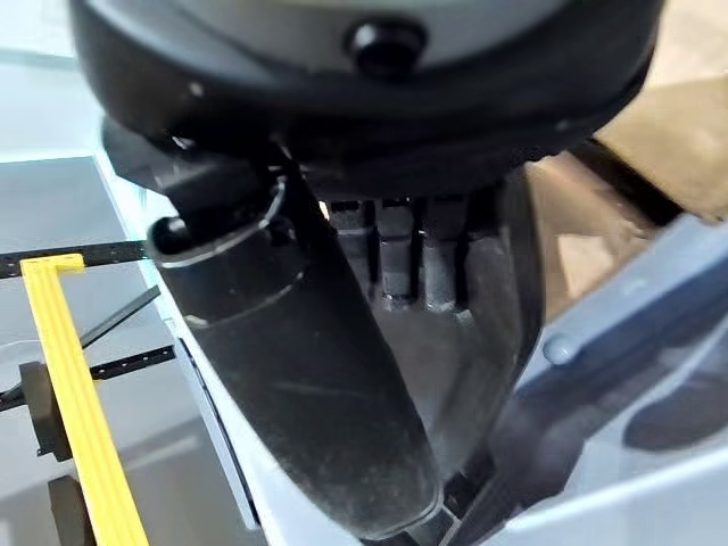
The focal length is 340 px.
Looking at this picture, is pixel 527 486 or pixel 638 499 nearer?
pixel 638 499

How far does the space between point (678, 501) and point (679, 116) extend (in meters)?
0.145

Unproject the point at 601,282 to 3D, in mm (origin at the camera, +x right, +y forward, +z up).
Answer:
(89, 130, 0)

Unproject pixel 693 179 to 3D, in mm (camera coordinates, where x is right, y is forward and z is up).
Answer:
(106, 110, 33)

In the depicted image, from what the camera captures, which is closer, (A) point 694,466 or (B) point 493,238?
(B) point 493,238

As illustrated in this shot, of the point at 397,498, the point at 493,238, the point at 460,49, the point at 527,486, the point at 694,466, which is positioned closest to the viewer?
the point at 460,49

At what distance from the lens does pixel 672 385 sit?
159 mm

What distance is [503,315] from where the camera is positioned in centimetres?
10.3

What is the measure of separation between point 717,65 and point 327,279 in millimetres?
136

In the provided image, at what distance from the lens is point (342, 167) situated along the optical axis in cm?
6.1

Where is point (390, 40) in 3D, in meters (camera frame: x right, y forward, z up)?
(0.003, 0.043, 0.030)

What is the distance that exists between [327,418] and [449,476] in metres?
0.090

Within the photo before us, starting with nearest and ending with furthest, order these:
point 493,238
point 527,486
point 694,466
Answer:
point 493,238 < point 694,466 < point 527,486

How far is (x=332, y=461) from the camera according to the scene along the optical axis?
0.227 feet

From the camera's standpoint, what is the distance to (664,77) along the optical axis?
0.110 meters

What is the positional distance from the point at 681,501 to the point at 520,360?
0.336ft

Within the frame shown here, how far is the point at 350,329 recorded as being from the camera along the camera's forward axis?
0.064 metres

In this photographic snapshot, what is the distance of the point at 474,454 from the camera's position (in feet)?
0.412

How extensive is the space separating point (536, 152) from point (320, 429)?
0.212 feet

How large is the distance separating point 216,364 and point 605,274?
0.135 meters

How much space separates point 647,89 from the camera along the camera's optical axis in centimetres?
11.3

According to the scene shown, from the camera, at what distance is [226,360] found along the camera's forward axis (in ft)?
0.196

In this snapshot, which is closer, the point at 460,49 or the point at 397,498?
the point at 460,49
